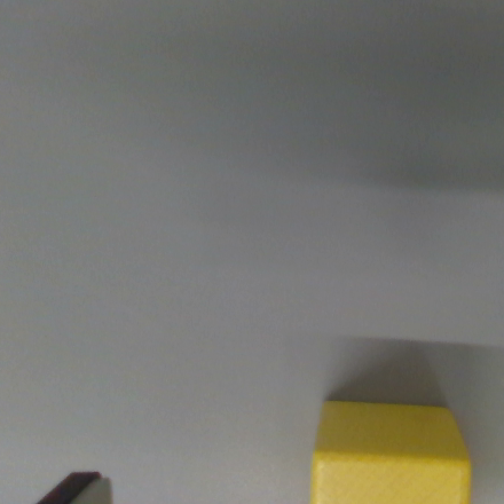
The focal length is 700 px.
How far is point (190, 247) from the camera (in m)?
0.232
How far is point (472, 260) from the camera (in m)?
0.230
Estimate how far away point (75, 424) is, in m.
0.238
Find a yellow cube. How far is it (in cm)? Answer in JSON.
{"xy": [379, 453], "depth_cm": 19.4}
